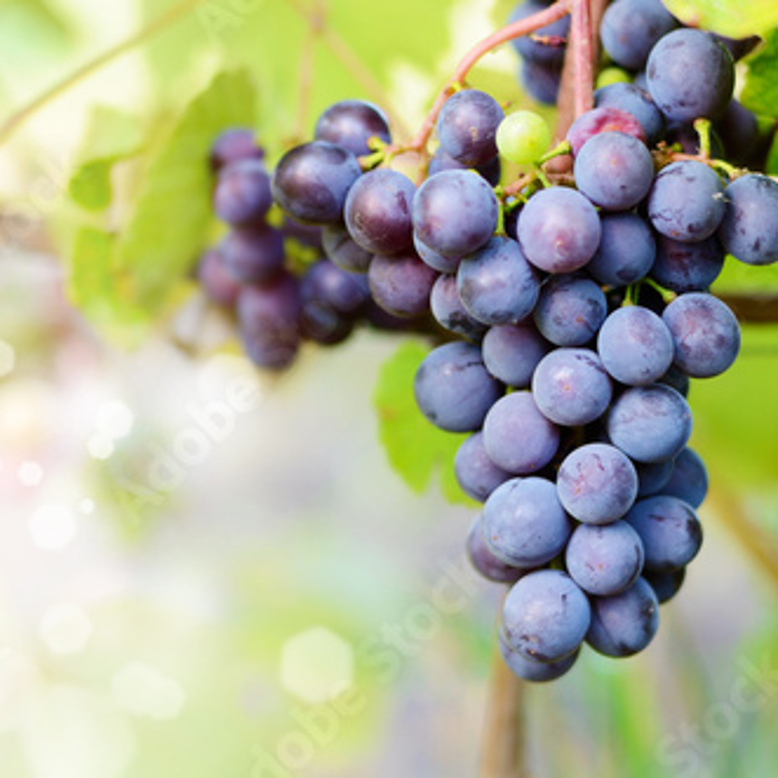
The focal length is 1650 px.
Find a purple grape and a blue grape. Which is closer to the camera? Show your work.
Purple grape: pixel (520, 436), depth ≈ 31.2 cm
Blue grape: pixel (271, 323), depth ≈ 41.9 cm
Compare the depths: 31.2 < 41.9
Closer: purple grape
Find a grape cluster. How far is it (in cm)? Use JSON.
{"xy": [560, 325], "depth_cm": 30.7}
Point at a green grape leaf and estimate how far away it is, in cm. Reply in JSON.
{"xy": [163, 212], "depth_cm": 42.3}
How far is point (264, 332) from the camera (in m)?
0.422
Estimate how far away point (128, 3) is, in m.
0.538
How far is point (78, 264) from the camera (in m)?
0.443
